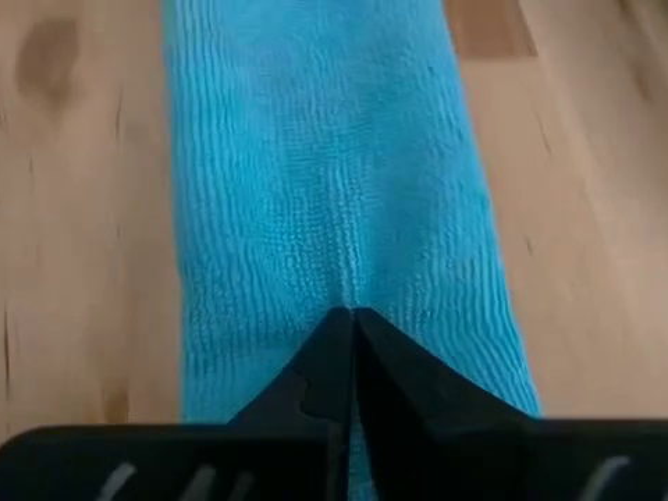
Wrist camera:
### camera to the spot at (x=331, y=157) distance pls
11.4 cm

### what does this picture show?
A black gripper with its fingertips at a blue ribbed cloth laid out on a light wood surface.

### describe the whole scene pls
A bright blue ribbed cloth, like a towel, lies on a light wooden surface with visible grain and darker knots. Black gripper fingers reach in from the bottom edge, with their tips together at the cloth, which is creased just beyond them. The image is a bit blurry and no other objects are in view.

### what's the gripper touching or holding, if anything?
a bright blue ribbed cloth

